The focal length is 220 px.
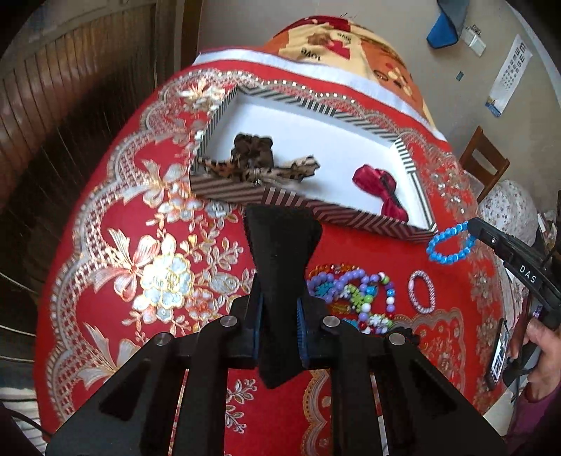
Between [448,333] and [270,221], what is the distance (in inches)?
12.25

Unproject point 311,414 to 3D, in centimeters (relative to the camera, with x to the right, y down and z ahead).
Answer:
(3.2, 17.2, 14.5)

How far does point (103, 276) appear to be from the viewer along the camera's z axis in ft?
0.521

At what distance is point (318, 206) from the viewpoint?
0.222 metres

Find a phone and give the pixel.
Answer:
(498, 354)

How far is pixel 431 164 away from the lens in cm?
42.5

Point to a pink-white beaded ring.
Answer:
[423, 291]

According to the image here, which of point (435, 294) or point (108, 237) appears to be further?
point (435, 294)

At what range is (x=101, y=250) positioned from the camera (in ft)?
0.556

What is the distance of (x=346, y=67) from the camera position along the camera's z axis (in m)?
0.390

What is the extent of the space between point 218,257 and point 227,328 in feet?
0.444

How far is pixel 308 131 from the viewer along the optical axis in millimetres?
333

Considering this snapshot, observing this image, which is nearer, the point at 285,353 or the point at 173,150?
the point at 285,353

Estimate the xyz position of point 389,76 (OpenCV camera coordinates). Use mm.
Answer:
(329, -453, 454)

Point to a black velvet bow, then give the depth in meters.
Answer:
(282, 246), 0.123 meters

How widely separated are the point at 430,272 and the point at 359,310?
161 millimetres

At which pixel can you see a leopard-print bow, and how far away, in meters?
(259, 168), 0.239 meters

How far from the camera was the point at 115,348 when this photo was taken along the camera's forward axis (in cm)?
13.2

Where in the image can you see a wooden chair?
(486, 161)

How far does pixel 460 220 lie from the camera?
35.7 centimetres

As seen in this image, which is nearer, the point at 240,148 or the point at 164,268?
the point at 164,268

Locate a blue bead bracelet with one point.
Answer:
(451,246)

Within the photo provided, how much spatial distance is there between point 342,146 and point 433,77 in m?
0.735
